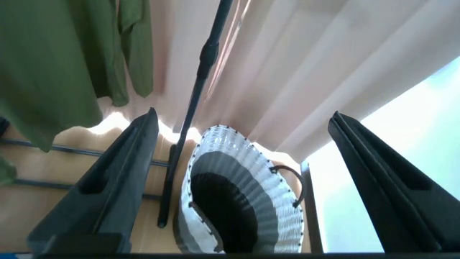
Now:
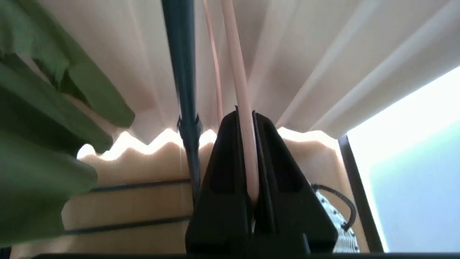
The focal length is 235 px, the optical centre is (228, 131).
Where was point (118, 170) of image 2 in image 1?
[98, 142]
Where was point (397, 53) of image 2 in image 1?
[347, 83]
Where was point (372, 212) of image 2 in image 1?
[321, 227]
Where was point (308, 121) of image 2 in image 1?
[277, 140]
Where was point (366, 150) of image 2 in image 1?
[321, 172]
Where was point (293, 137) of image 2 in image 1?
[262, 155]
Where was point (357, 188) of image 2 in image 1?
[311, 206]
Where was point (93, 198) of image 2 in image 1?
[68, 162]
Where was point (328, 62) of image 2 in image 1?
[297, 79]
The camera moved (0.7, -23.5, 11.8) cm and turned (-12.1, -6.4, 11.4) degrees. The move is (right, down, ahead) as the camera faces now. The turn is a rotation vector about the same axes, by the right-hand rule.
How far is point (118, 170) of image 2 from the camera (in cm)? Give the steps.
Match in image 1: (98, 142)
Lens distortion: small
Without the rotation = (98, 142) rotated by (12.1, 6.4, -11.4) degrees = (130, 115)
Parallax in y = 115 - 170 = -55 px
Pixels from centre = 115 - 131 = -16 px
Depth = (focal length * move down - pixels from centre * move ahead) / parallax = (235 * (-23.5) - (-16) * 11.8) / (-55) = (-5522.5 - (-188.8)) / (-55) = -5333.7 / (-55) = 97.0 cm
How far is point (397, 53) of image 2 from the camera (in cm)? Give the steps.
Match in image 1: (347, 83)
Lens distortion: small
Without the rotation = (347, 83) rotated by (12.1, 6.4, -11.4) degrees = (375, -7)
Parallax in y = -7 - 53 = -60 px
Pixels from centre = -7 - 131 = -138 px
Depth = (focal length * move down - pixels from centre * move ahead) / parallax = (235 * (-23.5) - (-138) * 11.8) / (-60) = (-5522.5 - (-1628.4)) / (-60) = -3894.1 / (-60) = 64.9 cm
